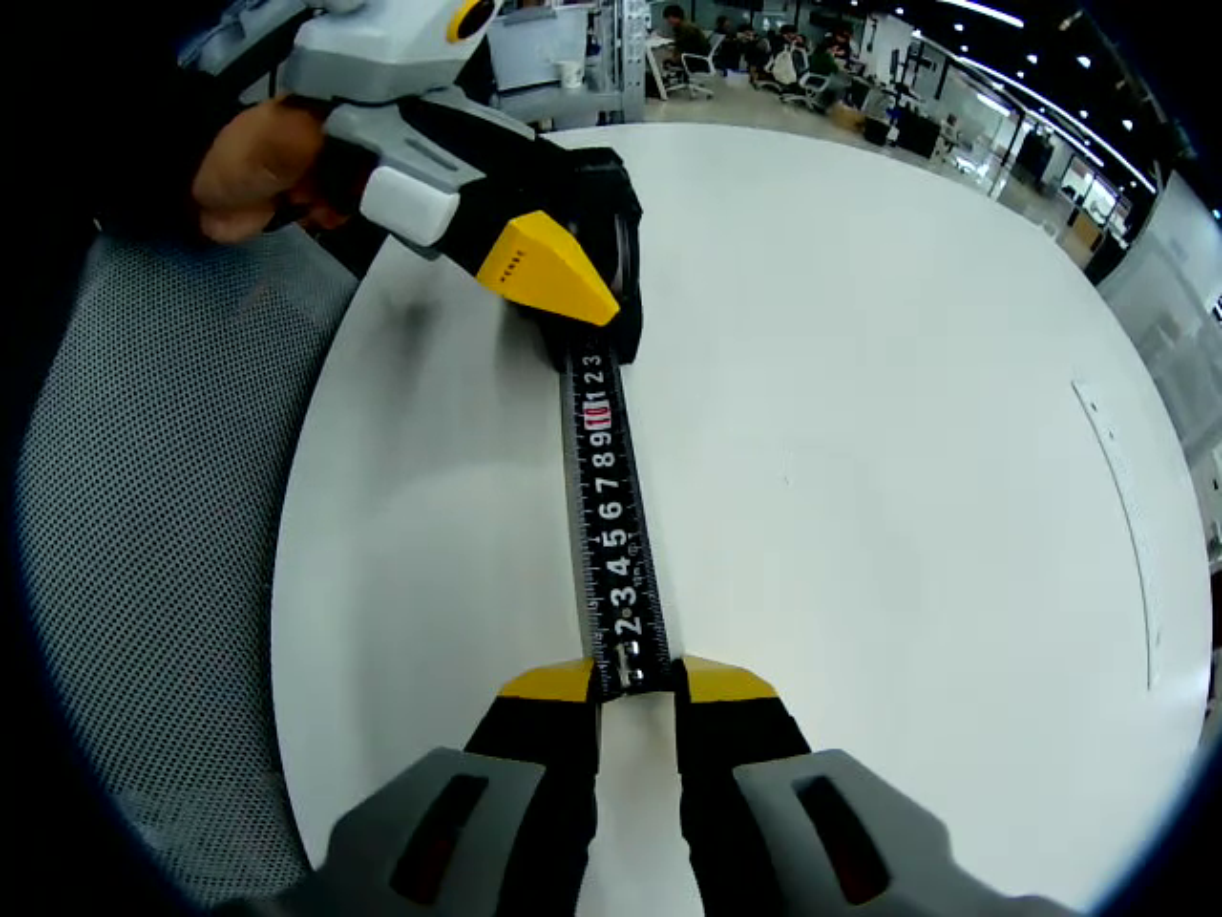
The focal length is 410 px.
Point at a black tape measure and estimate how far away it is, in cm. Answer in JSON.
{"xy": [617, 587], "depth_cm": 11.7}
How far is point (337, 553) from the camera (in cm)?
14.5
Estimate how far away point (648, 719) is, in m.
0.117
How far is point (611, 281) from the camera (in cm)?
14.7
